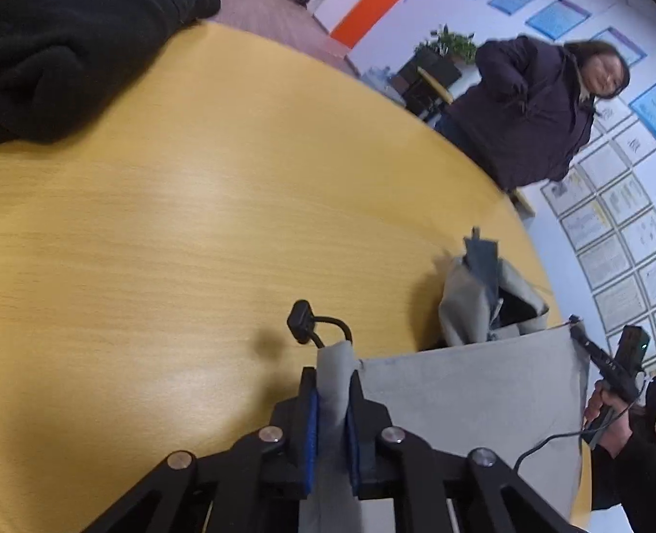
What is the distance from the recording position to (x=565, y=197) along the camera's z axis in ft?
4.636

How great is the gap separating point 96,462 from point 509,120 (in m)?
1.085

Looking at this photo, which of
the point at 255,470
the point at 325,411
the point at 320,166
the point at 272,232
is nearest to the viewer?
the point at 255,470

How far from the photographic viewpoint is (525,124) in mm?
701

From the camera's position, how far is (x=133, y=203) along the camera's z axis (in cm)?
14.8

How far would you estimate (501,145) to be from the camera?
2.568 feet

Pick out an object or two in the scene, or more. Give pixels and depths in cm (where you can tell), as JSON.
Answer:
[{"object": "table", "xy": [193, 240], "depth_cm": 16.1}, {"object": "garment", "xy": [473, 394]}, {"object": "coat", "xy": [48, 47]}]

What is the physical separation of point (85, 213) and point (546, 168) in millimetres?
1138

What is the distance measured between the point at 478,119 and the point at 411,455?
1.048m

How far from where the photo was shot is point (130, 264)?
13.2 cm

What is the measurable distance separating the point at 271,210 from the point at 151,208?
3.32 inches

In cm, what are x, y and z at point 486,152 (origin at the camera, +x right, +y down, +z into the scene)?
(50.8, -38.1, 82.1)

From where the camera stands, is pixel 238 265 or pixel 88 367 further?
pixel 238 265

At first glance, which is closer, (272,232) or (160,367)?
(160,367)

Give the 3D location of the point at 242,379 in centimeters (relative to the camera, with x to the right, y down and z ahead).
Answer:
(-4.3, 5.6, 13.9)

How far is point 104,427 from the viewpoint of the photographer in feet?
0.287

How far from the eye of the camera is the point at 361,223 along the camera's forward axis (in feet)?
0.871

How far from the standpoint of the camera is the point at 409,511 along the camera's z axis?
0.142 ft
